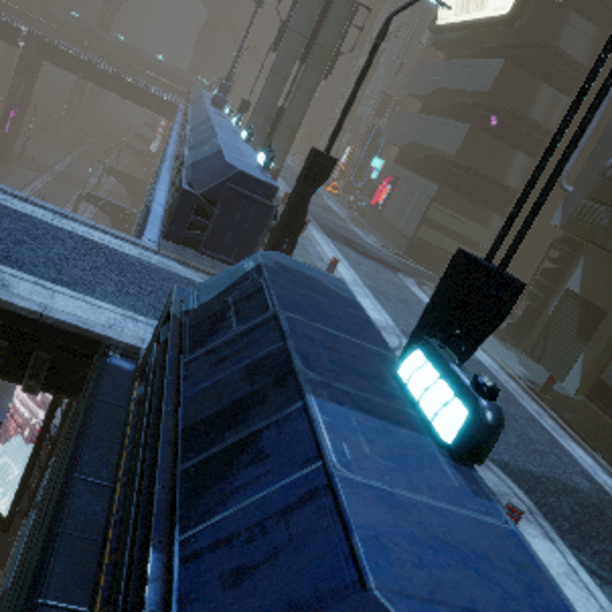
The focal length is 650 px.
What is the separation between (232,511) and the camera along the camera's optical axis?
3357mm

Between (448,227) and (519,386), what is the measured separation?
15.3 metres

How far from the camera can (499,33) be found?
3129 cm

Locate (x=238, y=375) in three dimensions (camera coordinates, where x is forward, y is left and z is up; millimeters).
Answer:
(4723, 486, -520)

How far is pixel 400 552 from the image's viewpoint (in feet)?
9.23

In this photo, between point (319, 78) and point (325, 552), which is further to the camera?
point (319, 78)

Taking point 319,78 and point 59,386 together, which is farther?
point 319,78

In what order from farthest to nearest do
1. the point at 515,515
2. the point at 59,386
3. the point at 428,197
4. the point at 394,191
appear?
the point at 394,191 → the point at 428,197 → the point at 59,386 → the point at 515,515

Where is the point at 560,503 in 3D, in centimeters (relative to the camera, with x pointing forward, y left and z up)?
(1006, -407, -317)

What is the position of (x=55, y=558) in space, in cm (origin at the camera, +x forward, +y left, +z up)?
(484, 187, -190)

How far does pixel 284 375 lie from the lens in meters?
4.38

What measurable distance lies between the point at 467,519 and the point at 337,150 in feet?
195

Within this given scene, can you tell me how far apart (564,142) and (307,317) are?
28459 millimetres

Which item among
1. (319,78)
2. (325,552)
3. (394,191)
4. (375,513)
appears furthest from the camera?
(394,191)

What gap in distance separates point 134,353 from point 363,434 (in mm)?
5302

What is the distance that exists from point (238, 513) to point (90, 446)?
3486 millimetres

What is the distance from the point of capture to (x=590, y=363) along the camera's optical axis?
18108 millimetres

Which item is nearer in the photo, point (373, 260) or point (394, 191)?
point (373, 260)

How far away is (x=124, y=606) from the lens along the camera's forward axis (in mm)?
3690

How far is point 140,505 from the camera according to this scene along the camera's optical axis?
427cm

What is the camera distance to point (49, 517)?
546 cm

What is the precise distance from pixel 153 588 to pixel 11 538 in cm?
1862

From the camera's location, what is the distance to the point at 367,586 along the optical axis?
2.51m
